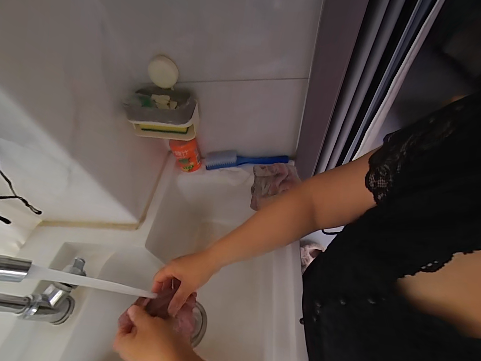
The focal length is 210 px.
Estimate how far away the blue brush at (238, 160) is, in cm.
58.9
